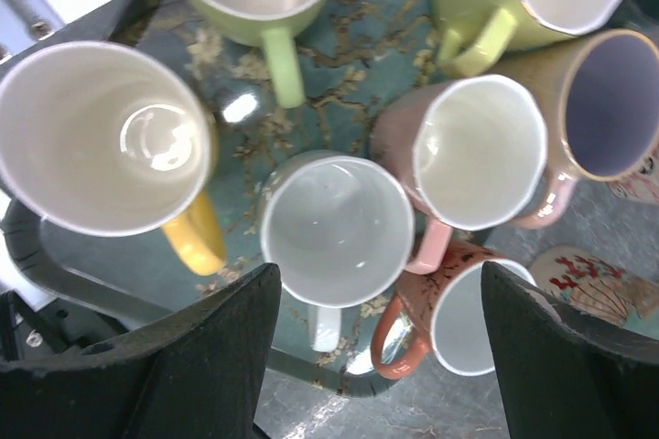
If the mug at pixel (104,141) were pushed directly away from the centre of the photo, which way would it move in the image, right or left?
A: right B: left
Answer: B: left
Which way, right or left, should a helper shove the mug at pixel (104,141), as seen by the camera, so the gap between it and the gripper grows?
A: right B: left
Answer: B: left
